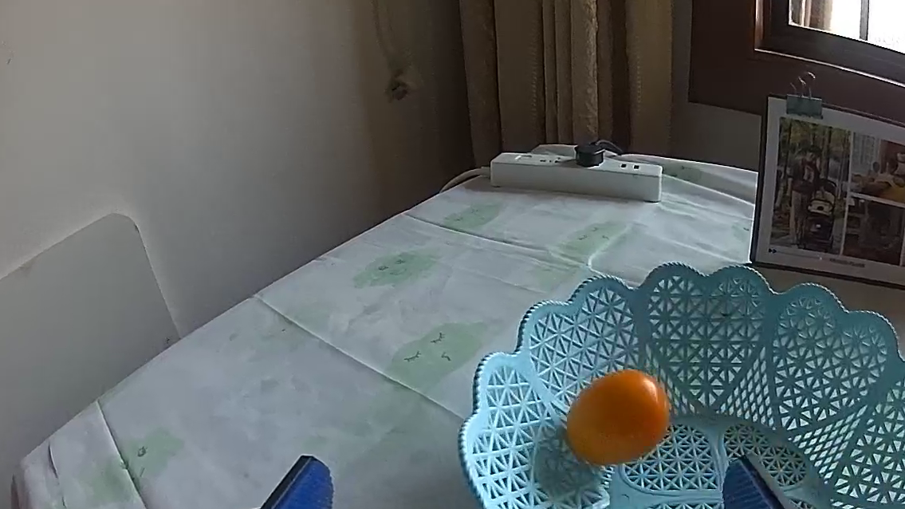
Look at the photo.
The physical width of the orange seen at (619, 415) comes out to 4.4 cm.
The light blue lattice basket sits 23.2 cm from the camera.
Between the orange seen at (619, 415) and the white power strip, the one lying at greater depth is the white power strip.
